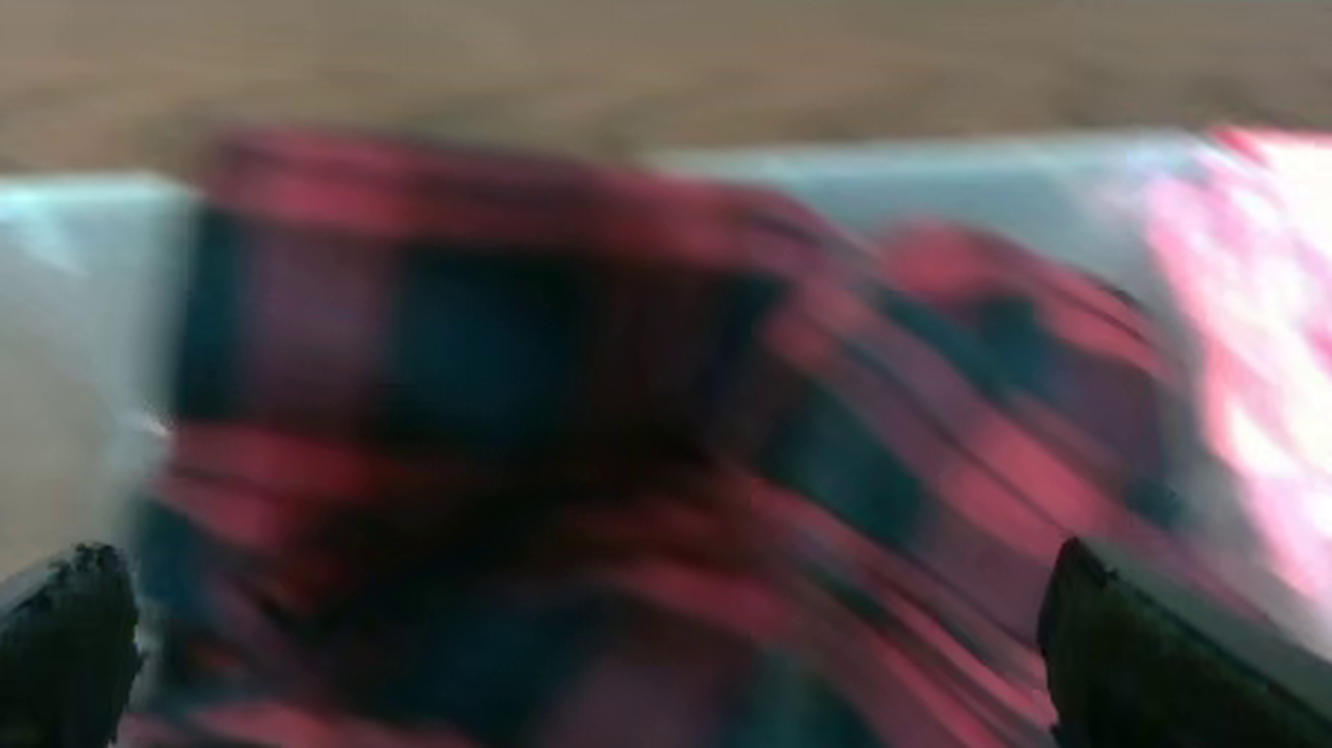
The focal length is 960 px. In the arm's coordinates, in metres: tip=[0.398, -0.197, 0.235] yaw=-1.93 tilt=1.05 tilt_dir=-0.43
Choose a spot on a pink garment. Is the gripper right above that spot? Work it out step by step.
Pink garment: at (1330, 271)
Spot straight below the gripper: below the image
Error right in the image ~ 0.346 m
Error up in the image ~ 0.193 m
Image right, in the arm's axes = (cos(yaw), sin(yaw)) = (cos(-1.93), sin(-1.93)) = (-0.352, -0.936)
Image up, in the arm's axes = (-sin(yaw), cos(yaw)) = (0.936, -0.352)
Move = error right * image right + error up * image up = 0.346 * (-0.352, -0.936) + 0.193 * (0.936, -0.352) = (0.059, -0.392) m
New position = tip + move = (0.398, -0.197) + (0.059, -0.392) = (0.457, -0.589) m
Distance to move = sqrt(0.059**2 + (-0.392)**2) = 0.396 m
Lined up (within 0.02 m)? 0.396 >= 0.02, so no
